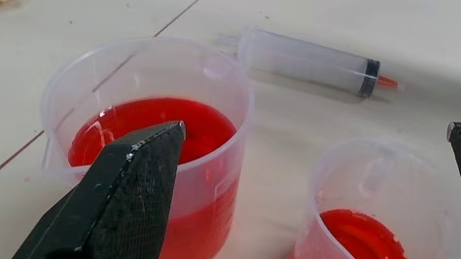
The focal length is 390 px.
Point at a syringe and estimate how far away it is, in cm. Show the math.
Location: (270, 52)
Endpoints: (220, 40), (402, 86)
Size in pixels = √((402 − 220)² + (86 − 40)²) = 188 px
Physical size ≈ 18.7 cm
Distance from the camera = focal length × physical size ÷ size in pixels = 390 × 18.7 ÷ 188 = 38.8 cm
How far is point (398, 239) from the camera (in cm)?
20.3
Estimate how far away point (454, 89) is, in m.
0.40
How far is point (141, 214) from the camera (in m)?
0.07
